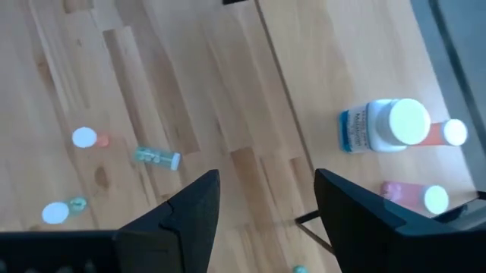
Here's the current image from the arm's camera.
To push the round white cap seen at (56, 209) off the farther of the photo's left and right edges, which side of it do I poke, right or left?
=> Left
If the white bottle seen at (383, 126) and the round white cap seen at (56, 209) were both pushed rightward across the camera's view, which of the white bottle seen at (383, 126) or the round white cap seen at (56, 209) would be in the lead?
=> The white bottle
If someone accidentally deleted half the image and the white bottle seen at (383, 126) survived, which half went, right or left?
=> Left
